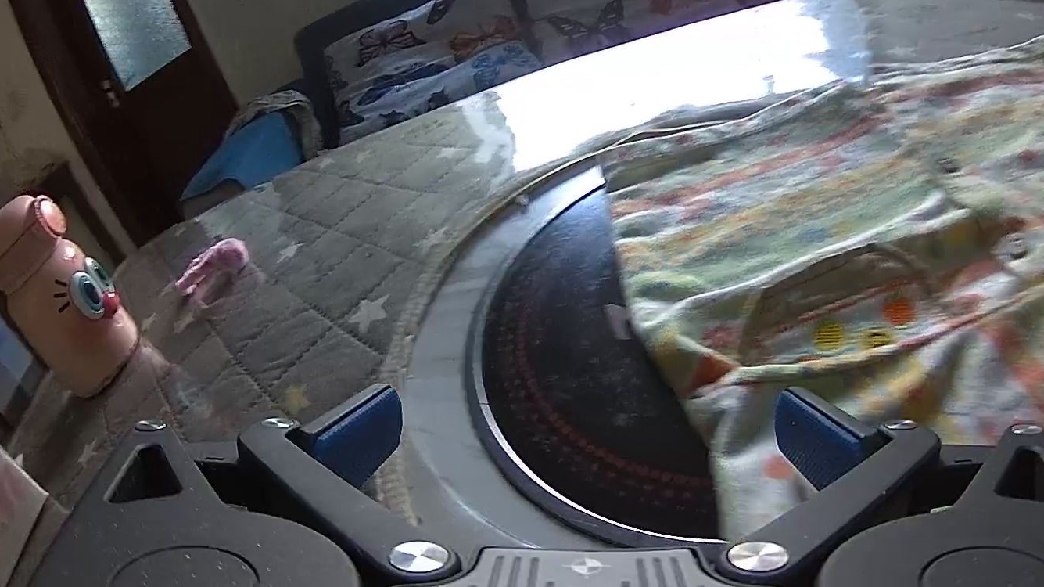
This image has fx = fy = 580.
- The garment near (898, 247) doesn't move. Which direction in the frame, up or down, does the black round disc have to travel to reach it?
- Up
- Check this for me: is the black round disc narrower than 3.9 cm?
- No
- right or left: where does the garment near (898, 247) have to go to get to the black round disc?
- Left
